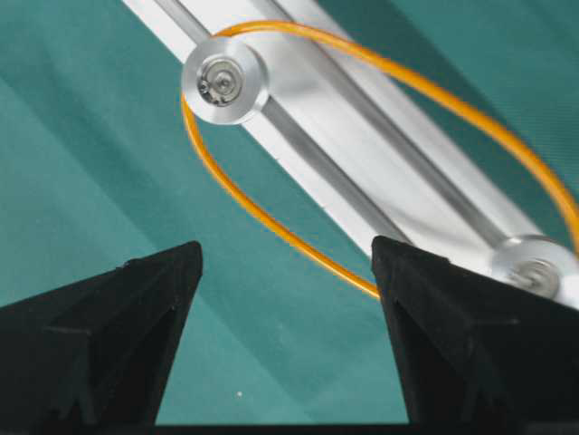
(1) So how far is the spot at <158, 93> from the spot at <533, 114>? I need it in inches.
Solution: 7.2 in
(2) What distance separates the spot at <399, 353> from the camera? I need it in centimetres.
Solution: 13.4 cm
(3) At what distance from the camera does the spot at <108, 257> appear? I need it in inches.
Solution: 12.8 in
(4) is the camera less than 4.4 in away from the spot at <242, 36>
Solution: Nope
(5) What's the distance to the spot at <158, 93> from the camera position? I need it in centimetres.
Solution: 30.2 cm
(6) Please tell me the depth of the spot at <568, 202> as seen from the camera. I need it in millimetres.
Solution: 216 mm
